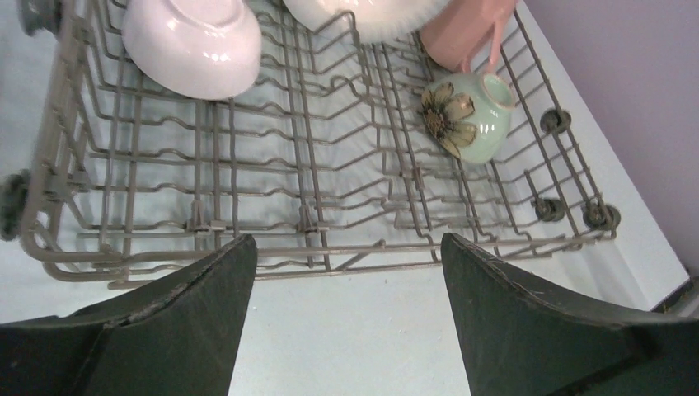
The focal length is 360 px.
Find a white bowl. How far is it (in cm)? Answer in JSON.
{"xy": [193, 39], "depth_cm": 26.2}
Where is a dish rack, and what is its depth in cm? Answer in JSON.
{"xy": [302, 164], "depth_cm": 32.5}
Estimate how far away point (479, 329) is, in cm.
10.6
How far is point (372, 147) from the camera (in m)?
0.374
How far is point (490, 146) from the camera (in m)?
0.403
